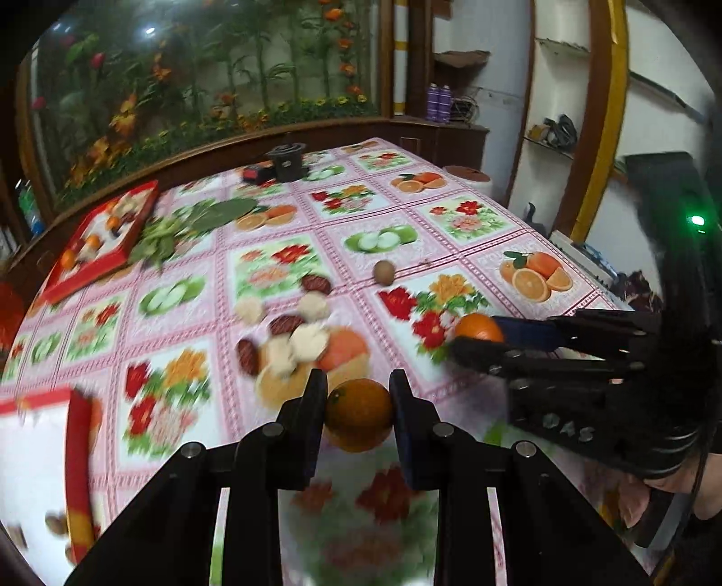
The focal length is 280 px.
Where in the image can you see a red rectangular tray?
(97,239)

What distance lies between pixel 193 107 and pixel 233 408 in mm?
1120

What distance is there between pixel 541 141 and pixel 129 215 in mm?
1207

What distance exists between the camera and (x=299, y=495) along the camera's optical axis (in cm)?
11.3

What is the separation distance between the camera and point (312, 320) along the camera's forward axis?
186mm

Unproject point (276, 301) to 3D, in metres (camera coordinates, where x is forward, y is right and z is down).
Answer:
(0.208, -0.062, -0.003)

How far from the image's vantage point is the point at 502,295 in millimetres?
205

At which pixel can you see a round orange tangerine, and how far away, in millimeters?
(359,415), 93 millimeters

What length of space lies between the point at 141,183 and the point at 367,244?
100.3 centimetres

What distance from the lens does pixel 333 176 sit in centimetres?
39.3

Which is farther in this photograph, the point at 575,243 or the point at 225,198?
the point at 575,243

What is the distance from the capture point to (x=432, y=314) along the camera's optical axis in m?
0.20

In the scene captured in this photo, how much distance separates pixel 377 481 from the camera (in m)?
0.12

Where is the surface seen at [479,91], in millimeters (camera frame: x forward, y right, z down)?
(988, 614, -1076)

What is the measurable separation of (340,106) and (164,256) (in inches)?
41.15

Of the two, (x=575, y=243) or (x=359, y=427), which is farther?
(x=575, y=243)

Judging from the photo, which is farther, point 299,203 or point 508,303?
point 299,203

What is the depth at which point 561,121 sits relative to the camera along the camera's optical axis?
2.145 feet

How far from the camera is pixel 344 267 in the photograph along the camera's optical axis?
0.24 meters
